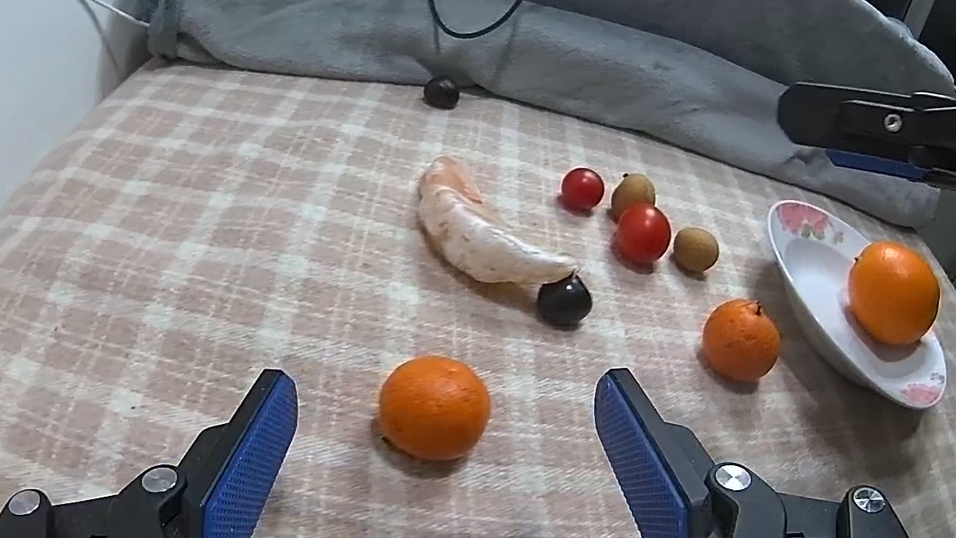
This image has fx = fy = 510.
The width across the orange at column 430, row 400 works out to 3.5 cm.
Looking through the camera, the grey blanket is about 36.9 cm away.
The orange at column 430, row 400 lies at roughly 14.8 cm from the camera.
